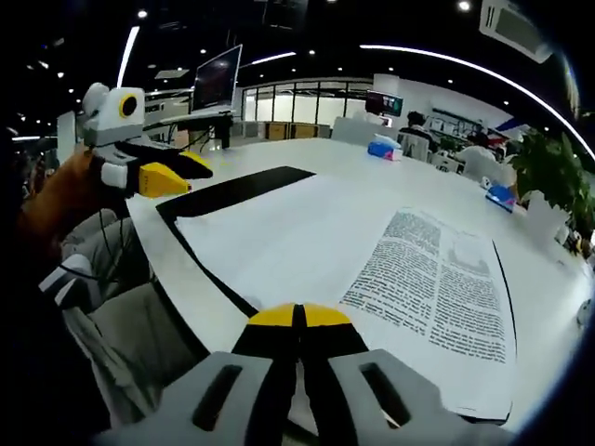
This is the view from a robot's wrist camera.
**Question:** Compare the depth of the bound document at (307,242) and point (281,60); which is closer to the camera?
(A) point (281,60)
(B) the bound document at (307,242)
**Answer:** B

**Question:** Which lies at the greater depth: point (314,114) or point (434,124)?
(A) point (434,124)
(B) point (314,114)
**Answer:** B

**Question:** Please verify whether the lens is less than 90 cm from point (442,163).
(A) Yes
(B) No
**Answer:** B

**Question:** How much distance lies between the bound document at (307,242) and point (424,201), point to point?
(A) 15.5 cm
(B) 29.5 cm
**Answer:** B

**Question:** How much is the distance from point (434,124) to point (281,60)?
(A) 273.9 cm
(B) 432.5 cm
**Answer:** B

